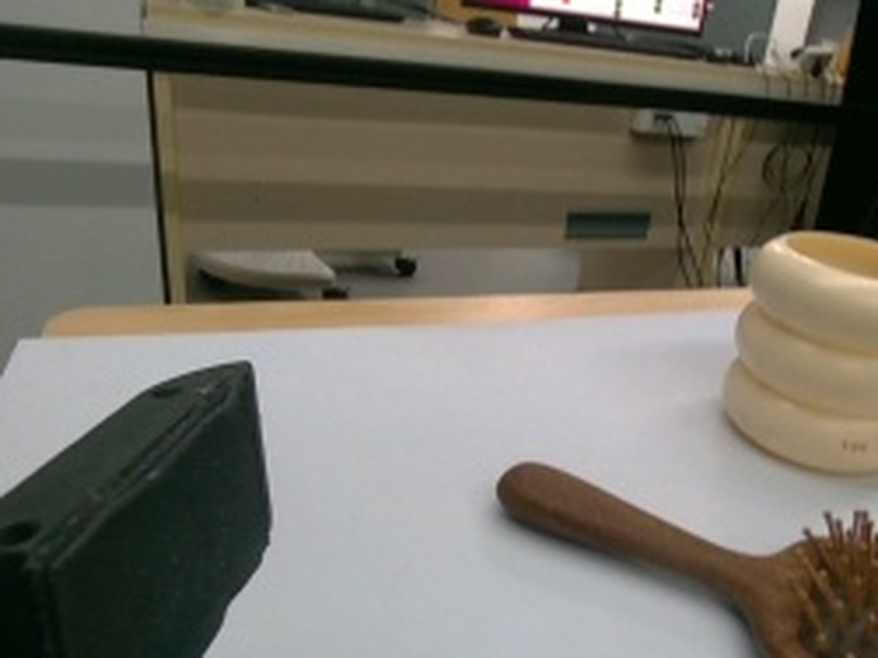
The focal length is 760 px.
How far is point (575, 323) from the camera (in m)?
0.514
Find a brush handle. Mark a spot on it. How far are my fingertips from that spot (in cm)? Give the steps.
Where the fingertips would meet: at (608, 394), depth: about 11.4 cm
Brush handle: at (554, 502), depth: about 29.7 cm
Ahead = object depth - fingertip depth = 29.7 - 11.4 = 18.3 cm
Right of the fingertips: about -0.5 cm
Down from the fingertips: about 5.4 cm
Distance = sqrt(ahead^2 + right^2 + down^2) = sqrt(18.3^2 + (-0.5)^2 + 5.4^2) = 19.1 cm
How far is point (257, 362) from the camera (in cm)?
40.8
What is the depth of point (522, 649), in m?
0.248
